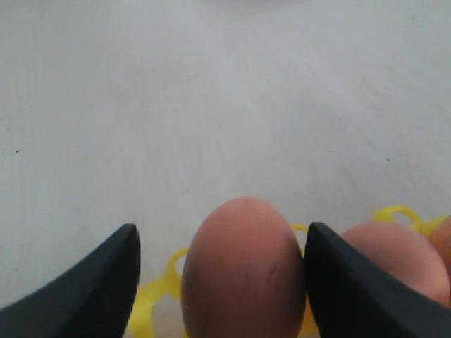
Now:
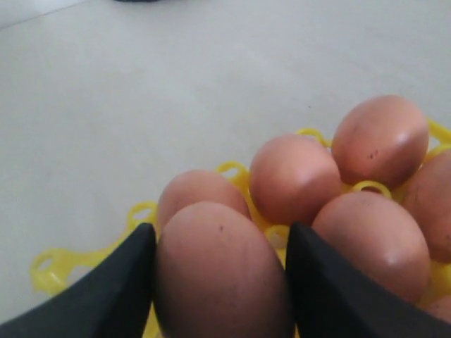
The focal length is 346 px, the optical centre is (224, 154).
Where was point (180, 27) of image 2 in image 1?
[255, 25]
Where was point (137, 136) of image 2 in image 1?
[186, 141]
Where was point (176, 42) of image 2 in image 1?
[248, 42]
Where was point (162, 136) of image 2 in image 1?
[213, 149]
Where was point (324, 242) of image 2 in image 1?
on the gripper
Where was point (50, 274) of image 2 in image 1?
hidden
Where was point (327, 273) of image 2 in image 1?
on the gripper
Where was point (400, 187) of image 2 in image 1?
out of view
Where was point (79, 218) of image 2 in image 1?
[104, 223]
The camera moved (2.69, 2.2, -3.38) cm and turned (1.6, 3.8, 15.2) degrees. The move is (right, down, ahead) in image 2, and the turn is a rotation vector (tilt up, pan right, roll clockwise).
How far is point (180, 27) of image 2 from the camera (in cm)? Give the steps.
In image 1: (255, 25)
Lens distortion: small
Corrected for the turn = (255, 25) rotated by (-1.6, -3.8, -15.2) degrees = (199, 35)
Disparity in x = 199 - 180 = 19 px
Pixels from centre = 199 - 224 = -25 px
Depth = (focal length * move right - pixels from centre * move ahead) / disparity = (346 * 2.69 - (-25) * (-3.38)) / 19 = (930.74 - 84.5) / 19 = 846.24 / 19 = 44.5 cm
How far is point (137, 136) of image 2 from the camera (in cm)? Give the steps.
In image 1: (186, 141)
Lens distortion: small
Corrected for the turn = (186, 141) rotated by (-1.6, -3.8, -15.2) degrees = (162, 164)
Disparity in y = 164 - 136 = 28 px
Pixels from centre = 164 - 154 = 10 px
Depth = (focal length * move down - pixels from centre * move ahead) / disparity = (346 * 2.2 - 10 * (-3.38)) / 28 = (761.2 - (-33.8)) / 28 = 795 / 28 = 28.4 cm
